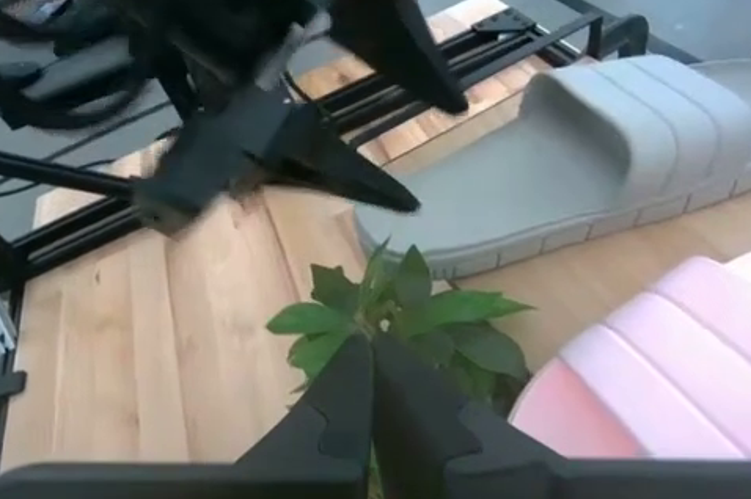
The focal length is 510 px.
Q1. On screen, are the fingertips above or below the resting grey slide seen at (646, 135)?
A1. Below.

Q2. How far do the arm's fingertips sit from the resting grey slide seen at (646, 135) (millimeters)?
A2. Approx. 224 millimeters.

